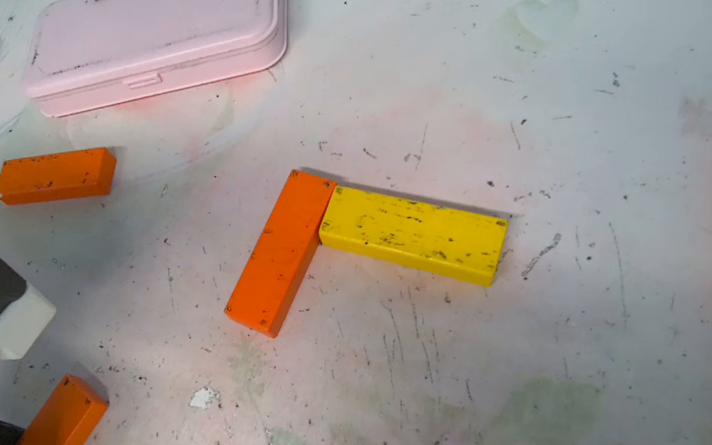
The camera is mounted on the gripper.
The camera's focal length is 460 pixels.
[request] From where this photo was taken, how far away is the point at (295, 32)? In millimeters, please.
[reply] 349 millimeters
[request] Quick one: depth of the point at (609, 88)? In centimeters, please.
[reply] 29.1 centimeters
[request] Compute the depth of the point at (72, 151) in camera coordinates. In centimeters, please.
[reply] 33.1 centimeters
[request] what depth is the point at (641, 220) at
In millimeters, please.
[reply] 254 millimeters
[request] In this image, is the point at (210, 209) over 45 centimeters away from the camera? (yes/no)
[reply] no
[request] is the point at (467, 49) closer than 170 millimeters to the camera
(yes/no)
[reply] no
